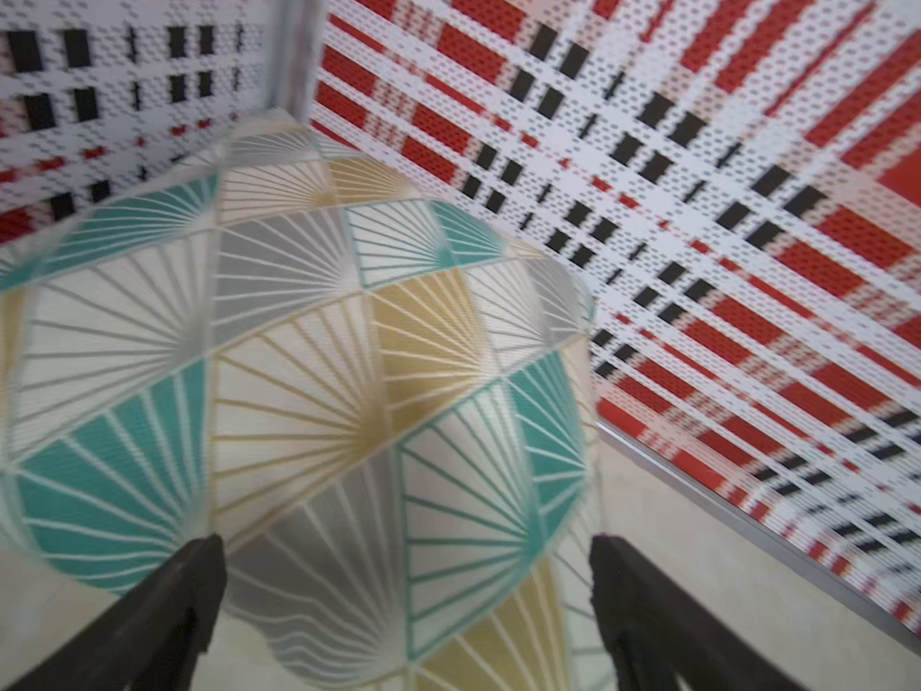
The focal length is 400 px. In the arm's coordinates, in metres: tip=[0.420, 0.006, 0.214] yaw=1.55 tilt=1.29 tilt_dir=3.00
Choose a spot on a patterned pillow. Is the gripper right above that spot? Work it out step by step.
Patterned pillow: at (270, 356)
Where the gripper would land: (326, 627)
Gap right in the picture ~ -0.044 m
Gap up in the picture ~ 0.079 m
Picture right, in the arm's axes = (cos(yaw), sin(yaw)) = (cos(1.55), sin(1.55)) = (0.021, 1.000)
Picture up, in the arm's axes = (-sin(yaw), cos(yaw)) = (-1.000, 0.021)
Move = gap right * picture right + gap up * picture up = -0.044 * (0.021, 1.000) + 0.079 * (-1.000, 0.021) = (-0.080, -0.042) m
New position = tip + move = (0.420, 0.006) + (-0.080, -0.042) = (0.340, -0.036) m
Length of the move = sqrt((-0.080)**2 + (-0.042)**2) = 0.090 m
Lined up (within 0.02 m)? 0.090 >= 0.02, so no
